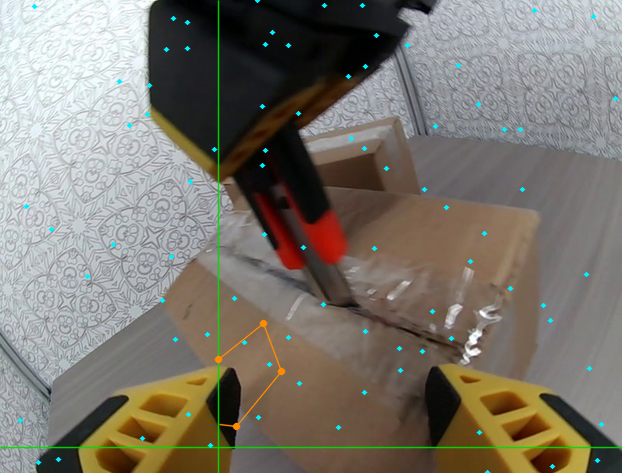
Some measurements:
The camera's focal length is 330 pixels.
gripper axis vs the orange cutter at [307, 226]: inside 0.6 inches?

nope

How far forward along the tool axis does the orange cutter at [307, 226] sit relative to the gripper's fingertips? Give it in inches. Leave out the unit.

1.9

